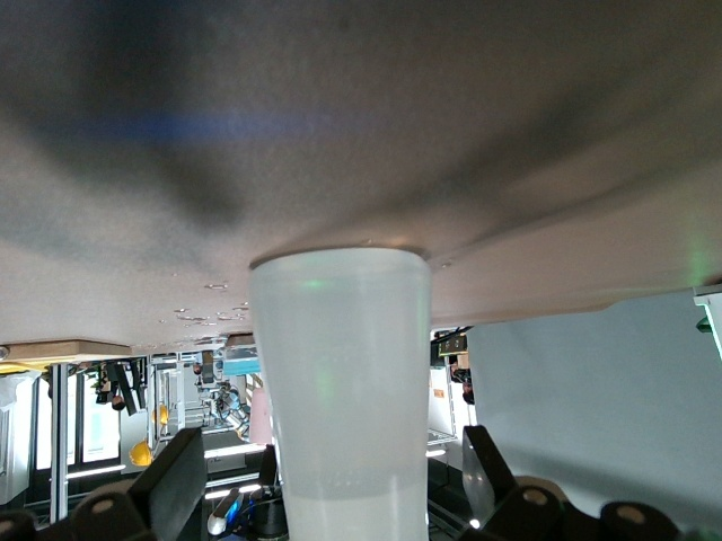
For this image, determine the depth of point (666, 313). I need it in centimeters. 129.5
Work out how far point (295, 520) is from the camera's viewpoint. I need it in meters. 0.152
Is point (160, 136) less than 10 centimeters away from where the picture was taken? yes
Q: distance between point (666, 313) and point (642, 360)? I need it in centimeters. 17.0
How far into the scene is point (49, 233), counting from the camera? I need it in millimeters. 103
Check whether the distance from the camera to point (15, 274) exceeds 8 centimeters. yes
